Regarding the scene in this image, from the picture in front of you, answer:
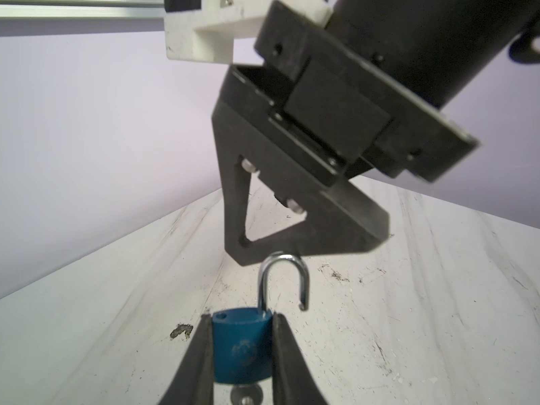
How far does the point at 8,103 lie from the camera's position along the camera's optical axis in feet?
0.984

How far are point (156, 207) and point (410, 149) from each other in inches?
22.23

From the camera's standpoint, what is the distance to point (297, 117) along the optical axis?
7.3 cm

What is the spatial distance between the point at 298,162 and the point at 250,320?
60mm

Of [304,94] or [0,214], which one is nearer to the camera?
[304,94]

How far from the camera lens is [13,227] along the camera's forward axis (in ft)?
1.144

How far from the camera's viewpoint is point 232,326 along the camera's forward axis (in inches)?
3.44

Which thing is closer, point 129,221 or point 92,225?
point 92,225

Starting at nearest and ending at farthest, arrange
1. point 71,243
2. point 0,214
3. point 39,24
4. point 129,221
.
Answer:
point 39,24, point 0,214, point 71,243, point 129,221

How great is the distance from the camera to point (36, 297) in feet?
1.138

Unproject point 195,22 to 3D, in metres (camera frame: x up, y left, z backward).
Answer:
(0.076, 0.034, -0.099)

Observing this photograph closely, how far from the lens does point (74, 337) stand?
299mm

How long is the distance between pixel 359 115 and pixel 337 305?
335mm

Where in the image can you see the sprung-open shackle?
(284, 270)

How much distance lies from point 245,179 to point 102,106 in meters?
0.448

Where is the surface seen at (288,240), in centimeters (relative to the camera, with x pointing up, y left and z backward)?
(-1.5, -0.7, -9.7)

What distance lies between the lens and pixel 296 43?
65mm

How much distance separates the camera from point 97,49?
1.175 feet

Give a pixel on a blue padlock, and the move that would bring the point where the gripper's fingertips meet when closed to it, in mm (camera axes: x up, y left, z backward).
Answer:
(242, 350), offset (-4, -1, 6)
